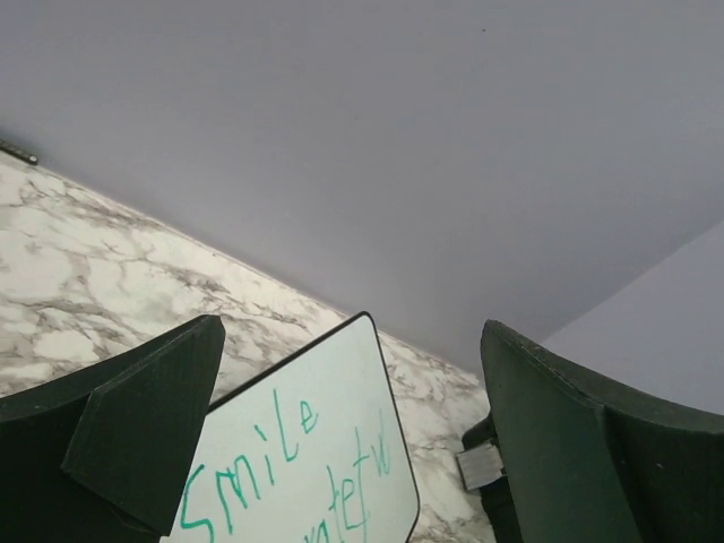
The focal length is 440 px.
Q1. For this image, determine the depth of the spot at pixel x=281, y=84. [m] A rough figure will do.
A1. Depth: 0.56 metres.

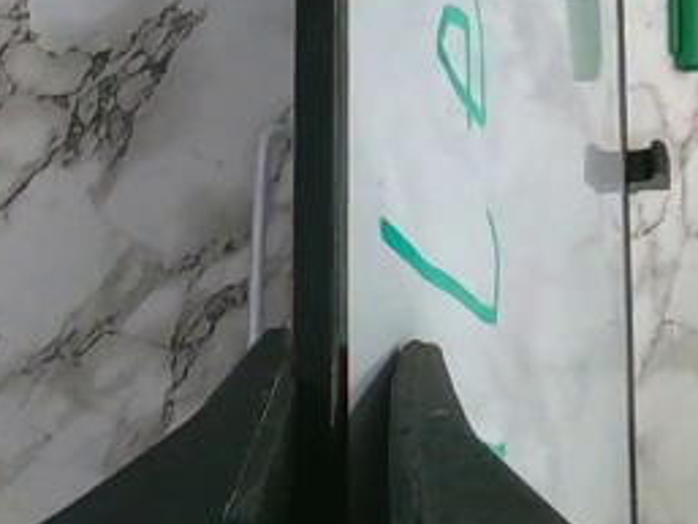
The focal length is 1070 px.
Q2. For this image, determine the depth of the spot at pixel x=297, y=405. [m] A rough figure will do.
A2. Depth: 0.12 metres.

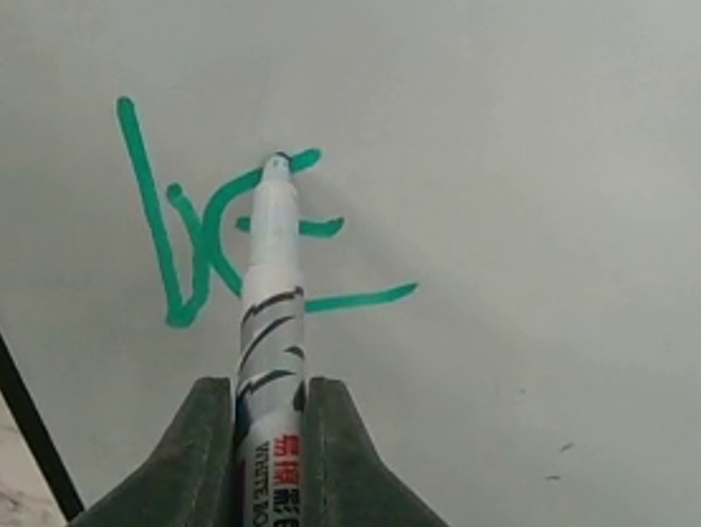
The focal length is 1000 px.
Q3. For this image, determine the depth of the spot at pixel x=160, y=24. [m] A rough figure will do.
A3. Depth: 0.17 metres.

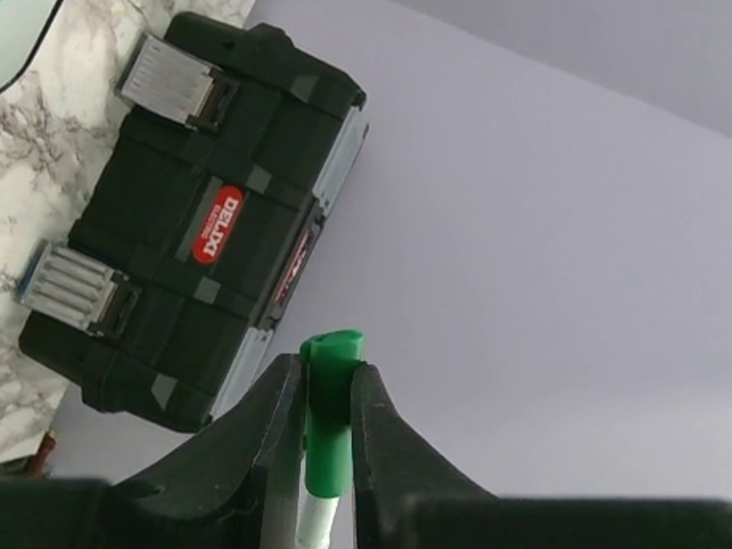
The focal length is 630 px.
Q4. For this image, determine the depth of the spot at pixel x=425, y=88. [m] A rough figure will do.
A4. Depth: 0.84 metres.

